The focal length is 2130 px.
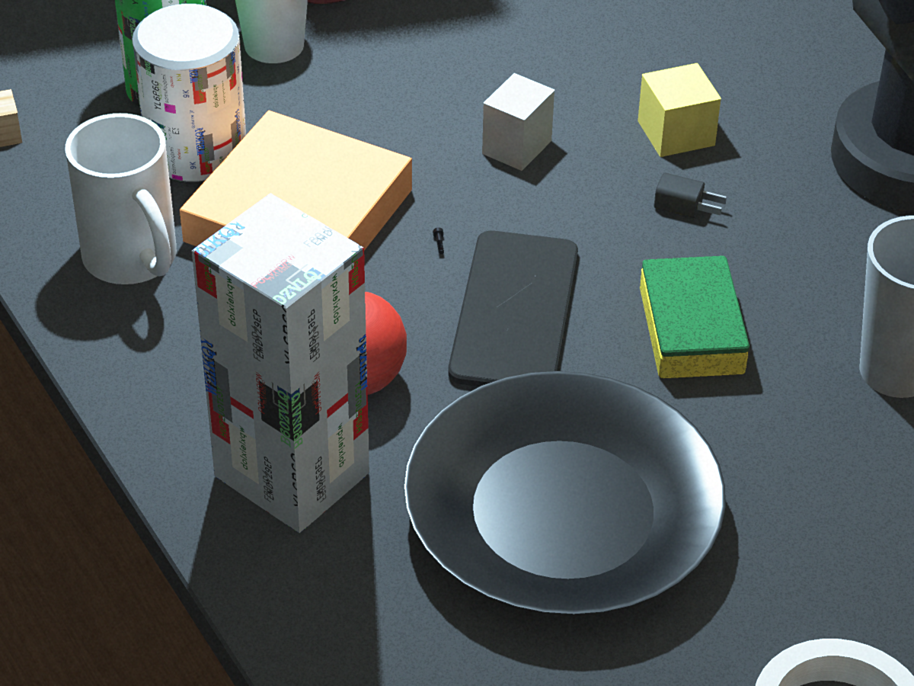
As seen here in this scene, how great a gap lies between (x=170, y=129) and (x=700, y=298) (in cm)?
39.3

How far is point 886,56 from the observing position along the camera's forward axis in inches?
58.99

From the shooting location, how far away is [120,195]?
1.408 metres

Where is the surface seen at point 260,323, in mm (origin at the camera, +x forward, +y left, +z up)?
(1199, 111, 11)

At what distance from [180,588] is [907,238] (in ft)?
1.682

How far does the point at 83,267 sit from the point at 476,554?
1.234 ft

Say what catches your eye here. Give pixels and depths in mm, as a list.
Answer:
- block (518, 121): 1526 mm
- plate (565, 492): 1330 mm

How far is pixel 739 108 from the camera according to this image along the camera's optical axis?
1.610 m

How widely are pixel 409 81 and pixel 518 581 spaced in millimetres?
498

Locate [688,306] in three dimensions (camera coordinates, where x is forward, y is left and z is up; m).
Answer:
(1.418, -0.155, 0.025)

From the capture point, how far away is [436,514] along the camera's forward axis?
4.267 ft

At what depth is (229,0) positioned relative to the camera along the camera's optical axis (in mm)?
1698

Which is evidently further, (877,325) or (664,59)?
(664,59)

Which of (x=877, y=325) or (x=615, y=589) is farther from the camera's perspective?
(x=877, y=325)

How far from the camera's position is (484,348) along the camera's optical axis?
1413mm

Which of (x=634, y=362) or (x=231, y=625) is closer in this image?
(x=231, y=625)

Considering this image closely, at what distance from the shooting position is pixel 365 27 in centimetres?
167.5

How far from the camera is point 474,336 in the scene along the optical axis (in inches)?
55.95
